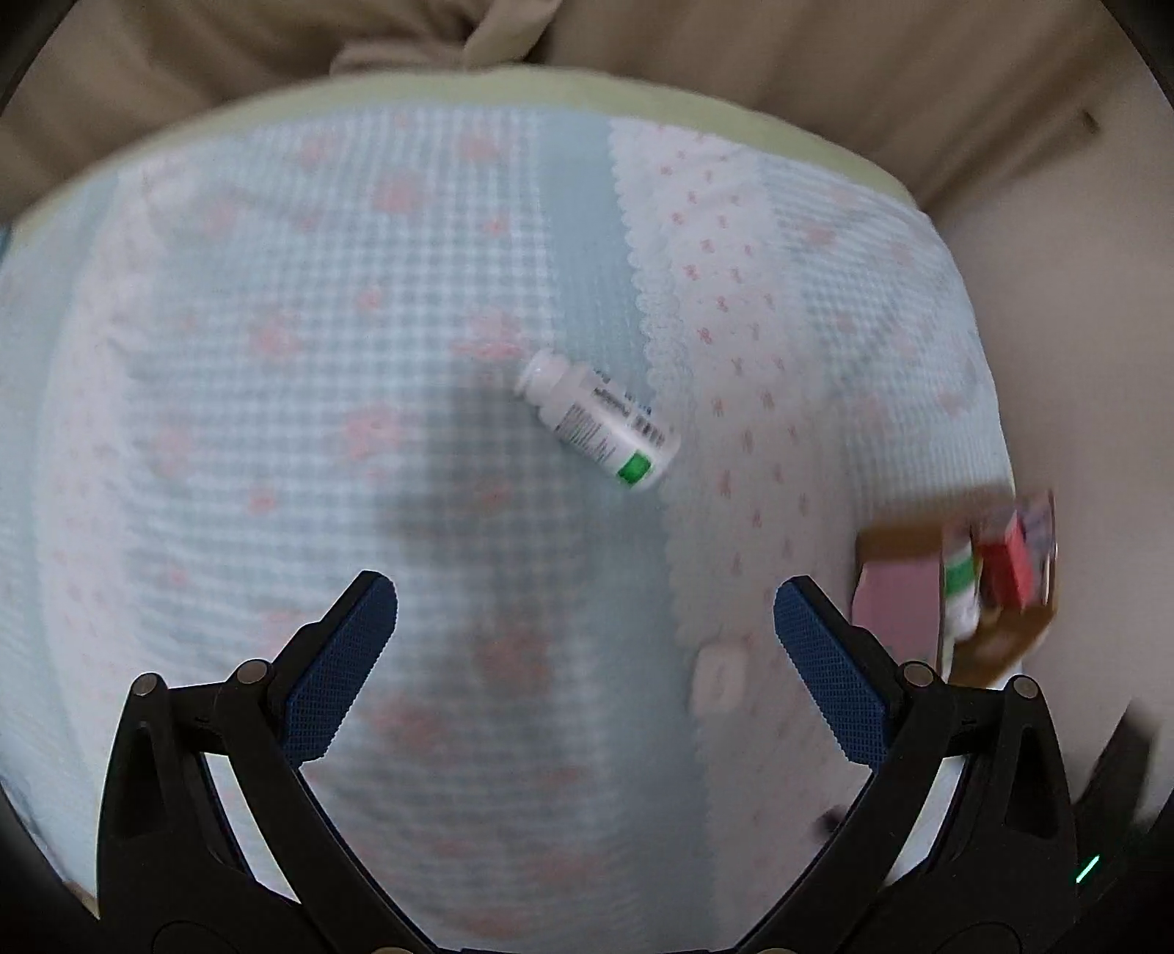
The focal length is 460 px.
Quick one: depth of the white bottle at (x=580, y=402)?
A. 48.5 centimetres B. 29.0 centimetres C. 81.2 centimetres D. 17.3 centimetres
B

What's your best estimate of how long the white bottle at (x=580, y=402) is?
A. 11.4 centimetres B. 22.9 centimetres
A

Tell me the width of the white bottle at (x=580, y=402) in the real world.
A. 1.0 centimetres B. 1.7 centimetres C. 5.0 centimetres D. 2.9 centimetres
C

